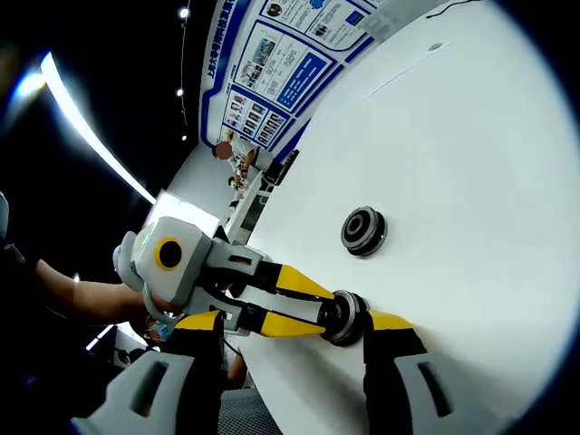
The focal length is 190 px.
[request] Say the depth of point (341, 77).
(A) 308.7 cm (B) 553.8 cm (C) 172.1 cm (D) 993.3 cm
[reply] C
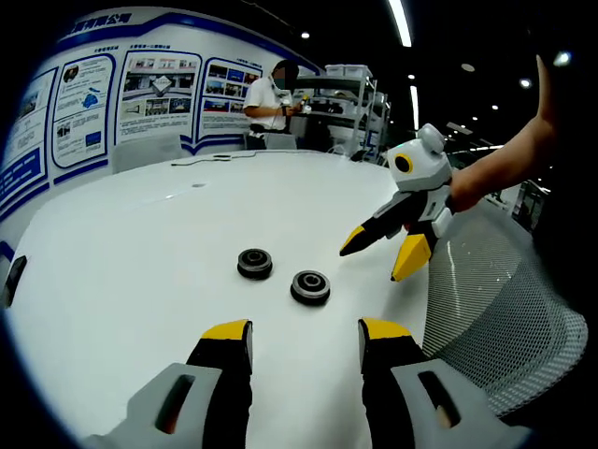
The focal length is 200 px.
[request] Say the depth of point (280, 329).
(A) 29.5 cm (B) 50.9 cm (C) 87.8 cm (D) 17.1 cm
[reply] D
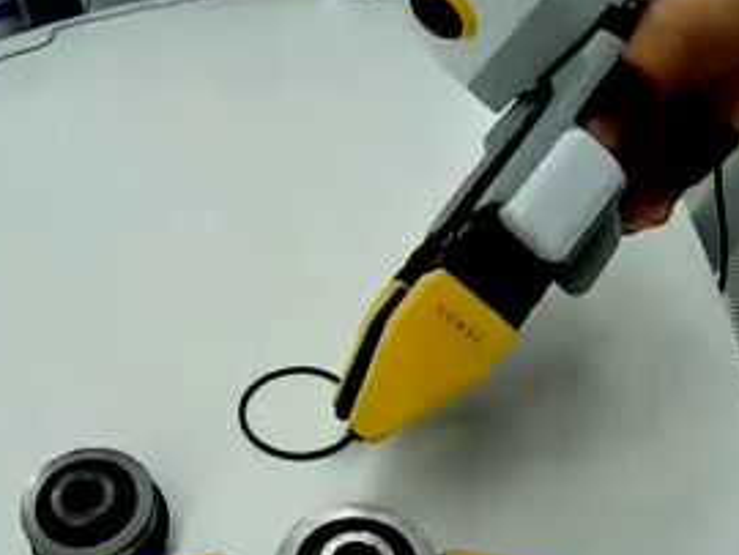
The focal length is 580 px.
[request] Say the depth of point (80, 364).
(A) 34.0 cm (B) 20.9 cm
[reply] B
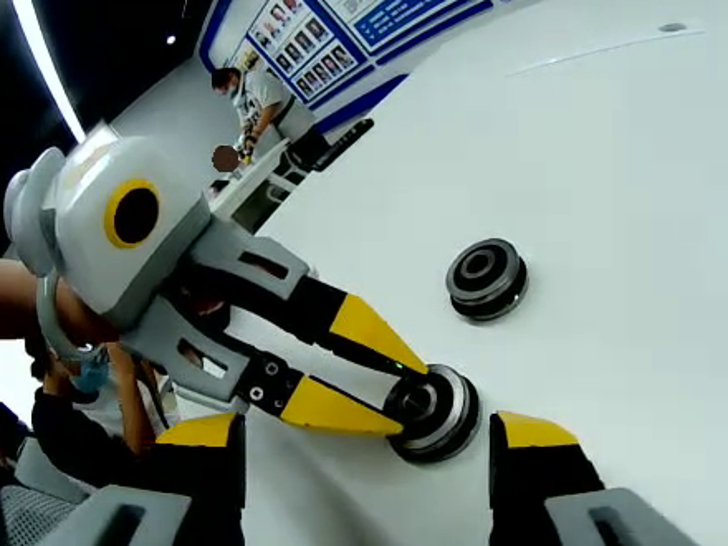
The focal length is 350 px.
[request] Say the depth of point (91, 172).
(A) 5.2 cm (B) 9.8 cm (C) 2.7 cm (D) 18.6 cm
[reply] B
